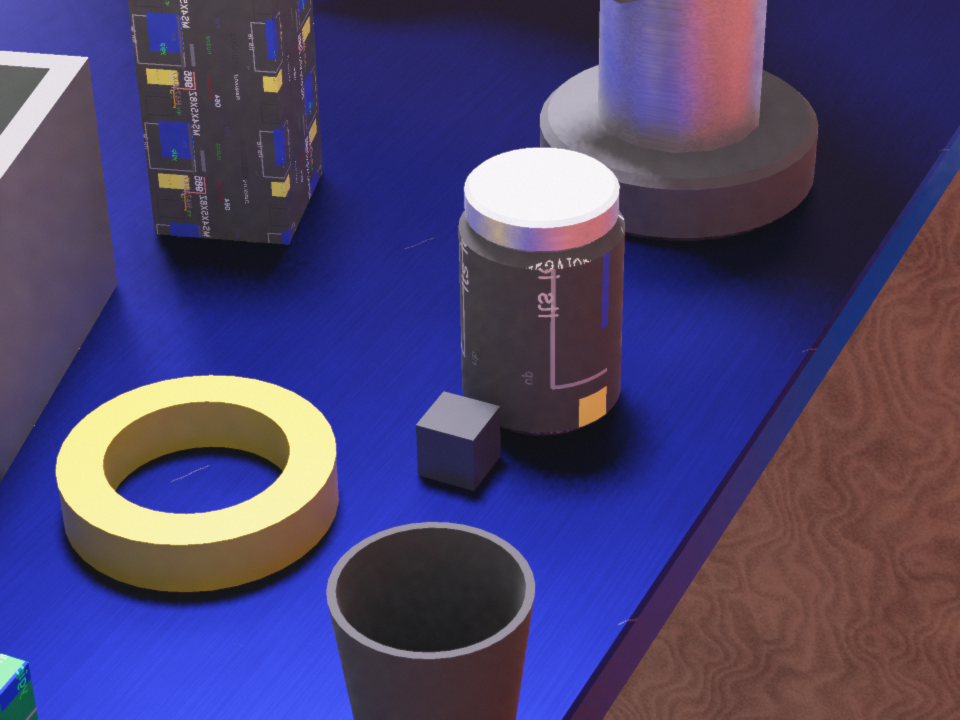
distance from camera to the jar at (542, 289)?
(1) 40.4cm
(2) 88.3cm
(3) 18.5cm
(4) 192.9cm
(2) 88.3cm
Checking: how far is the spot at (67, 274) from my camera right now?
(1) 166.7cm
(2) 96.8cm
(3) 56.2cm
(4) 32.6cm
(2) 96.8cm
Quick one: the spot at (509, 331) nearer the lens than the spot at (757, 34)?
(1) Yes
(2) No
(1) Yes
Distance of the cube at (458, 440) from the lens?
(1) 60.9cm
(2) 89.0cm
(2) 89.0cm
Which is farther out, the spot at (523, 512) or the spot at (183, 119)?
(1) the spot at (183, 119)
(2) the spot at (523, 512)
(1) the spot at (183, 119)
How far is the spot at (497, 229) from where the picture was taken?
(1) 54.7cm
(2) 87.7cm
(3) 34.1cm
(2) 87.7cm
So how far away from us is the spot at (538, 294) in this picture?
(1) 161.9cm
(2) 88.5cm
(2) 88.5cm
